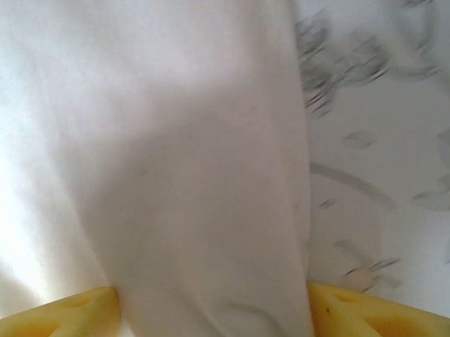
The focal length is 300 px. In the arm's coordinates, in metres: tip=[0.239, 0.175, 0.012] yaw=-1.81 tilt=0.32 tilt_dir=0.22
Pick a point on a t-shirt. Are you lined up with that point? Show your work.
T-shirt: at (205, 170)
Where the gripper would land: (211, 298)
Error right in the picture ≈ -0.002 m
Error up in the picture ≈ 0.041 m
Picture right, in the arm's axes = (cos(yaw), sin(yaw)) = (cos(-1.81), sin(-1.81)) = (-0.237, -0.972)
Picture up, in the arm's axes = (-sin(yaw), cos(yaw)) = (0.972, -0.237)
Move = error right · picture right + error up · picture up = -0.002 · (-0.237, -0.972) + 0.041 · (0.972, -0.237) = (0.040, -0.008) m
Goal = tip + move = (0.239, 0.175) + (0.040, -0.008) = (0.279, 0.167) m
Distance to move = √(0.040² + (-0.008)²) = 0.041 m
Lined up (within 0.02 m)? 0.041 ≥ 0.02, so no
